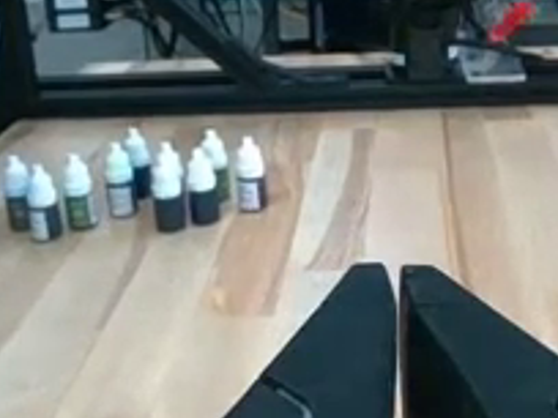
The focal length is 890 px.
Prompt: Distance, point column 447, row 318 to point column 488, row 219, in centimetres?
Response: Roughly 47.1 cm.

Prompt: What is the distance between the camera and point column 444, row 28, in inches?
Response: Roughly 28.9 in.

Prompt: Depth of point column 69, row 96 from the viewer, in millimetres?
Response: Roughly 806 mm.

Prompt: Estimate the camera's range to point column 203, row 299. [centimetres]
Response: Roughly 48.6 cm.

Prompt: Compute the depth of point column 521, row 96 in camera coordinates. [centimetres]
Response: Roughly 74.1 cm.

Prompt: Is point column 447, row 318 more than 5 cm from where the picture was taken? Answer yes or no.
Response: Yes.

